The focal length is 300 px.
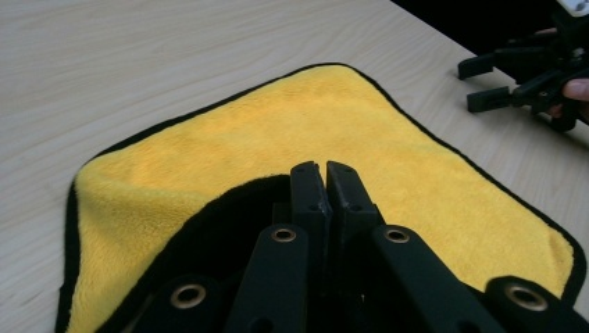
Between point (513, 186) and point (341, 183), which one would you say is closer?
point (341, 183)

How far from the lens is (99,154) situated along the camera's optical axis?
194 mm

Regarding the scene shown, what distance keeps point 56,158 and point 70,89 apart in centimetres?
6.5

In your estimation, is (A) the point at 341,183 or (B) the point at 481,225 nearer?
(A) the point at 341,183

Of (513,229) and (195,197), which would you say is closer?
(195,197)

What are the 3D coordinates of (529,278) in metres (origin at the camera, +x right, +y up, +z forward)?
(0.178, -0.084, 0.226)

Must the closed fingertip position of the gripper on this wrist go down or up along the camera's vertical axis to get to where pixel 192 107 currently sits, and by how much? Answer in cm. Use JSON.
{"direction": "up", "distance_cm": 5.5}

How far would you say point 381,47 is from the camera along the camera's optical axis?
1.296 feet

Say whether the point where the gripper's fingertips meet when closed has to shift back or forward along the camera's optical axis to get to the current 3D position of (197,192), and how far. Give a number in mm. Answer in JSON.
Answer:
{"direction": "forward", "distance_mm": 79}

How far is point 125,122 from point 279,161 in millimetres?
114

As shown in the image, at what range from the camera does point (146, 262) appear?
158 millimetres

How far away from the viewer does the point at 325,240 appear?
3.22 inches

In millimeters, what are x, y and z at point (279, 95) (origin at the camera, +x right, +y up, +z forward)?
(-13, 63, 266)

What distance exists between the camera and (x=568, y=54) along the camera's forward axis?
1.020 feet

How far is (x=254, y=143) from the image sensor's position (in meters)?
0.230

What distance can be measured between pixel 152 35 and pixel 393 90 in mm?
256

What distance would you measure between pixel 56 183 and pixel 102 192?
0.030m

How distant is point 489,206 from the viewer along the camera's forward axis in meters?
0.262

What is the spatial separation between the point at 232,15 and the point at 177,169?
226 mm

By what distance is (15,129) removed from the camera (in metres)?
0.190

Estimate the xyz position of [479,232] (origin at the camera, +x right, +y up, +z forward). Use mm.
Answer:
(149, -53, 241)

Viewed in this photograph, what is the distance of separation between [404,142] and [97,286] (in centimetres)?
25.5

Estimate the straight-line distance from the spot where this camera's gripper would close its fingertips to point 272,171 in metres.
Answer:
0.108

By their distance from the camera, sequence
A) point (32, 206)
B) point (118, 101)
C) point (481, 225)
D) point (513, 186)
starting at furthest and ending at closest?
point (513, 186) → point (481, 225) → point (118, 101) → point (32, 206)

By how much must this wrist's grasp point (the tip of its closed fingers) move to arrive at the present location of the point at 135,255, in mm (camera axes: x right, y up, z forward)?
(-95, -40, 47)

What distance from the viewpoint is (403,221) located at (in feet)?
0.743

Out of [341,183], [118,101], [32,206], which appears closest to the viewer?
[341,183]
